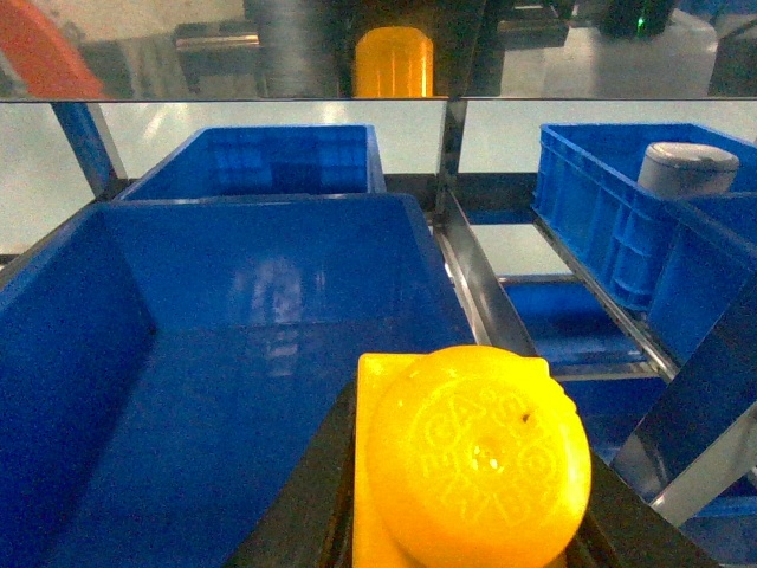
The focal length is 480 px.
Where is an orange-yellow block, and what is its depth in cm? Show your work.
Pixel: (473, 456)
Edge pixels: (356, 456), (590, 456)
Size in the image = 590 - 356 = 234 px
Physical size: about 3.3 cm
Depth = focal length * physical size / size in the image = 480 * 3.3 / 234 = 6.8 cm
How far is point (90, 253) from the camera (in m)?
0.479
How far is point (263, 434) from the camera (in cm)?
46.9
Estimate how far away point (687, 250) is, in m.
0.540
